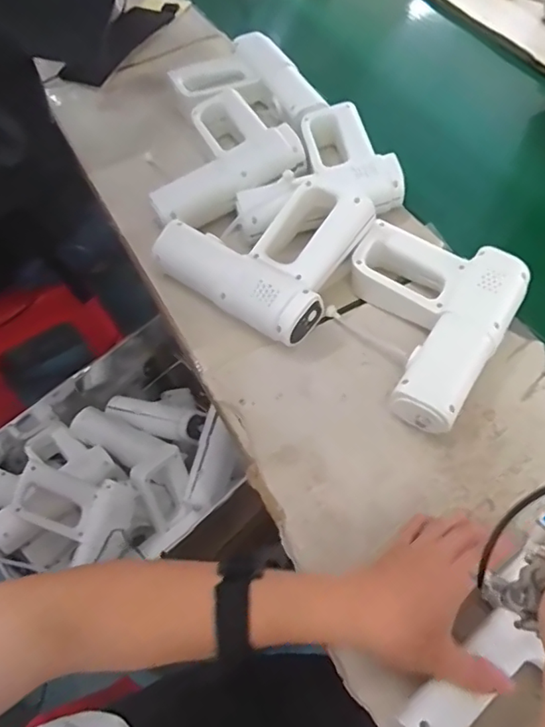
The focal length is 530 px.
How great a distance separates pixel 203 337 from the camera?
0.618 metres

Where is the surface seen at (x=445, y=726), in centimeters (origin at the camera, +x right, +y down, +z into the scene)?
(11.9, 24.9, 36.2)

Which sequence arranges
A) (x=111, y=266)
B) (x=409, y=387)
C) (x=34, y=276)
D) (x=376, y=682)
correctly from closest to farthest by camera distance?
(x=376, y=682) → (x=409, y=387) → (x=34, y=276) → (x=111, y=266)

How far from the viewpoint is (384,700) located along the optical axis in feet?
1.408

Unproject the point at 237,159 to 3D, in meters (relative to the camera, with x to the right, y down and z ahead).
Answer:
(-0.046, -0.268, 0.690)

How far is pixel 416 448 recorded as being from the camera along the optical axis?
1.711 feet

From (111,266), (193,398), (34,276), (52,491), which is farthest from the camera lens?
(111,266)

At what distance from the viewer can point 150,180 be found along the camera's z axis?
77.4 cm

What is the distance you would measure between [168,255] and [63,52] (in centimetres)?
51.3

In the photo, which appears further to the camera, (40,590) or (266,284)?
(266,284)

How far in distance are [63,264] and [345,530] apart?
80.1 cm

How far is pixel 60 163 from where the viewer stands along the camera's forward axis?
2.795 ft

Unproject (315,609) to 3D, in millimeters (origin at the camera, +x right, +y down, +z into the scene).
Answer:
(32, 186, 398)

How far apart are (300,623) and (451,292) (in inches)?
14.02

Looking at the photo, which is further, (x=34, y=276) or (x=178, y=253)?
(x=34, y=276)

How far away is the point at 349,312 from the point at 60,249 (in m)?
0.634

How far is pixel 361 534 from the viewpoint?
0.479 metres

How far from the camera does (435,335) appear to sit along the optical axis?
1.744 ft

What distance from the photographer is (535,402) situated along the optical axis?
53.2 centimetres

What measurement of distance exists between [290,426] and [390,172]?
0.346 m

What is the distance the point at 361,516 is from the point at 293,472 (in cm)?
7.7

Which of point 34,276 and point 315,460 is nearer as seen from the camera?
point 315,460

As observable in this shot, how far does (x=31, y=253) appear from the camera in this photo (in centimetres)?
97.8
